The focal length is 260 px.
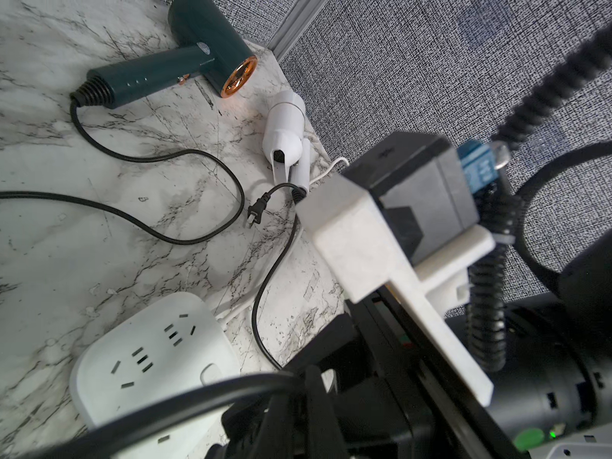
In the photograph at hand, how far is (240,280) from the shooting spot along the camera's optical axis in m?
0.289

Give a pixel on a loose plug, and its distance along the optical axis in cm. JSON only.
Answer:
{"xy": [256, 209], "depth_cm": 31.8}

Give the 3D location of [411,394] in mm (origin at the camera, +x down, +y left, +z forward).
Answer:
(52, -35, 87)

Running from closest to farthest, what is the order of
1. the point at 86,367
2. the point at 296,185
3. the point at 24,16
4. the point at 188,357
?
the point at 86,367
the point at 188,357
the point at 24,16
the point at 296,185

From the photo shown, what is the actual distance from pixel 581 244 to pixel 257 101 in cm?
64.6

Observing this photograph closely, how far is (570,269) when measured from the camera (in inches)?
4.48

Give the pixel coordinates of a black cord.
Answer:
[177, 399]

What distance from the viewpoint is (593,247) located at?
104 millimetres

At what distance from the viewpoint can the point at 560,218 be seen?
0.504 meters

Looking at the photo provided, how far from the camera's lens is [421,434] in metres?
0.080

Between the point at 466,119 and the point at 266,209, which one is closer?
the point at 266,209

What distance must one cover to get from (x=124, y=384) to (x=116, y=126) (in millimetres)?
223

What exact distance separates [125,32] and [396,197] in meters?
0.402

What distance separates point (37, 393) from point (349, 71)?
66.6 cm

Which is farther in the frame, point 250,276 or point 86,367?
point 250,276

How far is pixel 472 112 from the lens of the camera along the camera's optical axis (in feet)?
1.676

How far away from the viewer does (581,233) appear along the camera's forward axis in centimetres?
49.6

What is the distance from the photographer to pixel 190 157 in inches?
11.93

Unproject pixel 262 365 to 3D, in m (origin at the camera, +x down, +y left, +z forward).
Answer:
(0.135, 0.047, 0.268)
